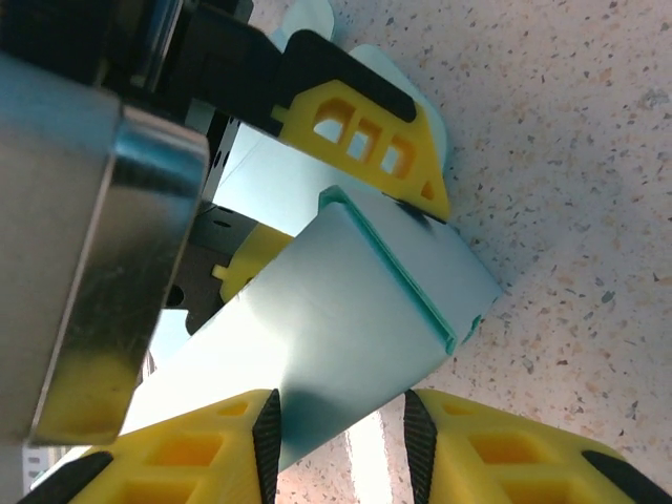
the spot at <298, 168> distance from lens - 211 millimeters
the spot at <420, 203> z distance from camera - 124 millimeters
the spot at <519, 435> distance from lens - 68 millimeters
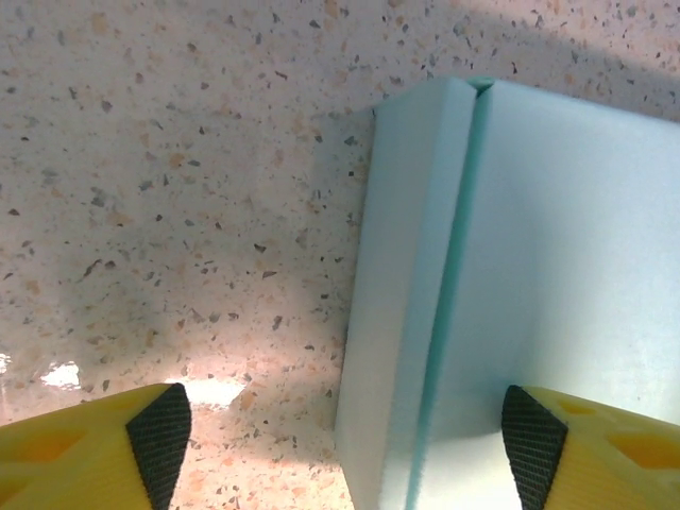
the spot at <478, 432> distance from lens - 95 millimeters
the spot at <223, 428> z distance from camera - 117 millimeters
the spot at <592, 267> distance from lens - 94 millimeters
